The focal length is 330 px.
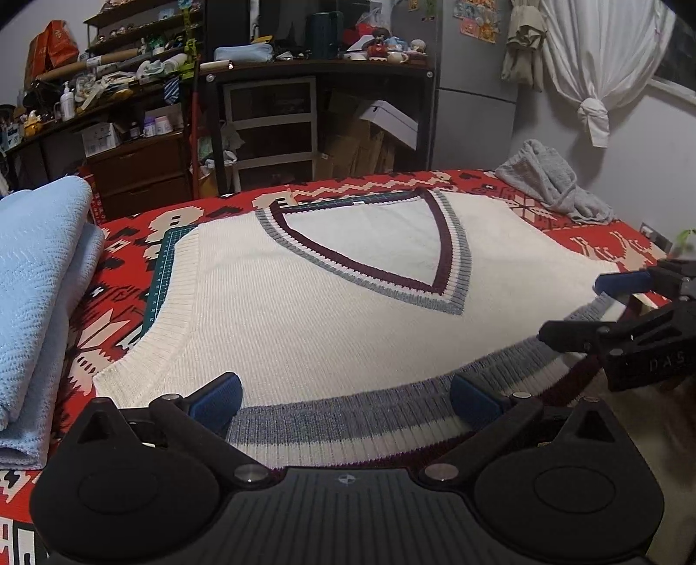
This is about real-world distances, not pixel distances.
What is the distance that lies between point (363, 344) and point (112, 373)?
0.453 feet

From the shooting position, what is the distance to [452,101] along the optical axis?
1212mm

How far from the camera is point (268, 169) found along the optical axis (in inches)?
60.48

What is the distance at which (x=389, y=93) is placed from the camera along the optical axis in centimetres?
129.5

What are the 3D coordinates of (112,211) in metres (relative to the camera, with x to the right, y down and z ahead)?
(-1.126, -0.440, 1.197)

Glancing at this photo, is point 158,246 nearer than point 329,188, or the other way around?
point 158,246

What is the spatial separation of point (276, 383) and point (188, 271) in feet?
0.422

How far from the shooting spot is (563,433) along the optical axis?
0.219 ft

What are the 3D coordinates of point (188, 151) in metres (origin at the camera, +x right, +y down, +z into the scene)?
(-0.687, -0.652, 1.158)

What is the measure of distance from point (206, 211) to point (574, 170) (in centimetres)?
156.5

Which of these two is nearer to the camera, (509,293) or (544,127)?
(509,293)

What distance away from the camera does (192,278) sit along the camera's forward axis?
0.217 metres

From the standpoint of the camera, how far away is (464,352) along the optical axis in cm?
16.6

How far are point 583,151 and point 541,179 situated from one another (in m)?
1.168

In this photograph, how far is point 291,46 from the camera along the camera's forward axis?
113.7 centimetres

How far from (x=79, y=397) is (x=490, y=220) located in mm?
386

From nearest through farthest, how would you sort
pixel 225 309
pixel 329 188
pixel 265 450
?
pixel 265 450, pixel 225 309, pixel 329 188

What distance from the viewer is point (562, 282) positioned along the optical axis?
222 millimetres

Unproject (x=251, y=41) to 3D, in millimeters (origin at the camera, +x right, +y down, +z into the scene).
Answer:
(-418, -1136, 1014)

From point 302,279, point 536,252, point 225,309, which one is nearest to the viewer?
point 225,309

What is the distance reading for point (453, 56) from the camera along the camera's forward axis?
3.486 ft

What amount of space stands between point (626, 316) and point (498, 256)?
0.123 metres

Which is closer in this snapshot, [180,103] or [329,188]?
[329,188]
